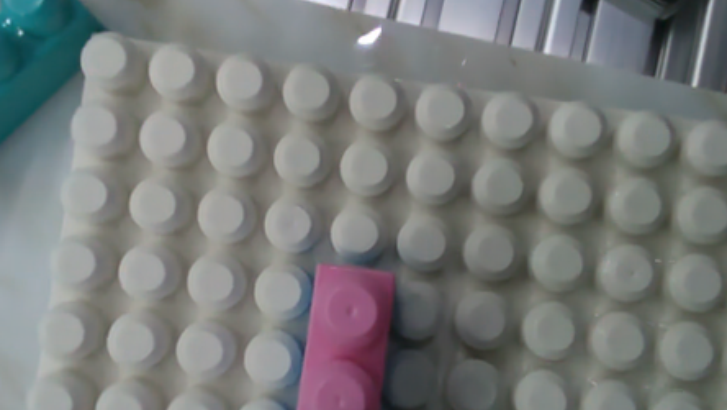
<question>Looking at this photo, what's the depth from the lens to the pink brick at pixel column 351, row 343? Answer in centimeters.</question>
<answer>The pink brick at pixel column 351, row 343 sits about 27.3 centimeters away.</answer>
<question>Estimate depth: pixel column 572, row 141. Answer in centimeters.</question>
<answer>About 35.1 centimeters.</answer>
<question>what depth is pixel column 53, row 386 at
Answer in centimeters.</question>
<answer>It's 33.2 centimeters away.</answer>
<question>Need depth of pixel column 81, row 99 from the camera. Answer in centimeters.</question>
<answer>That's 38.7 centimeters.</answer>
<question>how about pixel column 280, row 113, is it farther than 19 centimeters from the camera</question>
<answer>Yes.</answer>
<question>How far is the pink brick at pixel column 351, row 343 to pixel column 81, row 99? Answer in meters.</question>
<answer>Approximately 0.212 meters.</answer>
